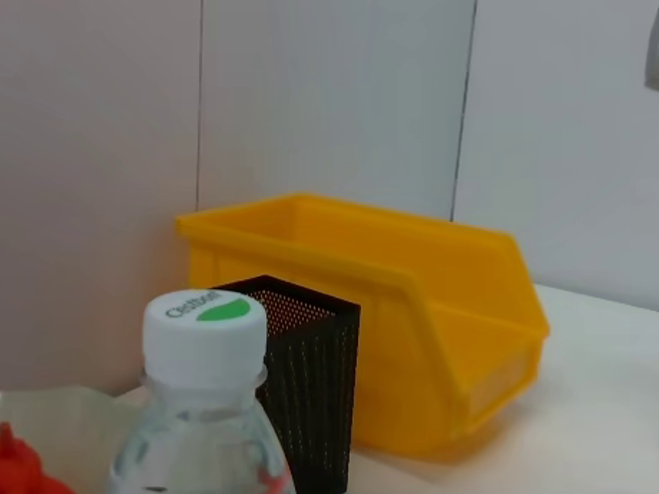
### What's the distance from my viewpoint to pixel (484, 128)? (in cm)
93.5 centimeters

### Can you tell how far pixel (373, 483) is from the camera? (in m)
0.498 meters

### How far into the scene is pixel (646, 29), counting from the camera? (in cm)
82.7 centimeters

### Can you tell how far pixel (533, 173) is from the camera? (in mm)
914 millimeters

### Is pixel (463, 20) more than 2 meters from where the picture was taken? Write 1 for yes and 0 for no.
0

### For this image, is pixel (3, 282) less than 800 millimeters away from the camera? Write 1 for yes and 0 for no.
1

